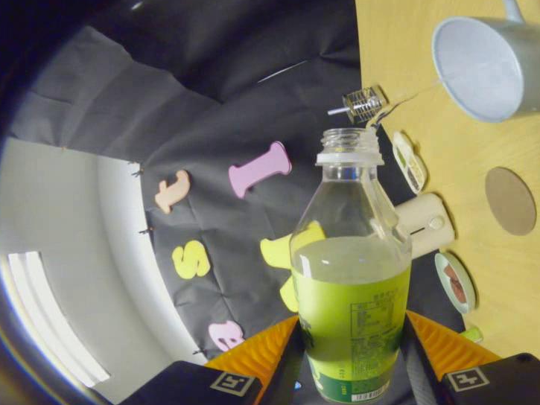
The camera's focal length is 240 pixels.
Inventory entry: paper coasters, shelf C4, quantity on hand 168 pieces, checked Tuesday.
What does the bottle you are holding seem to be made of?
It seems to be made of clear plastic.
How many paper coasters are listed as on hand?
168 pieces
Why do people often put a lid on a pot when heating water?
A lid keeps heat in, so the water boils sooner.
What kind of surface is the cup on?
A light wooden tabletop
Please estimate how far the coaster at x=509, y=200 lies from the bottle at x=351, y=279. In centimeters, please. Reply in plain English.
The estimated distance from the bottle at x=351, y=279 to the coaster at x=509, y=200 is 32.5 centimetres.
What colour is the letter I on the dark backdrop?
The letter I is pink.
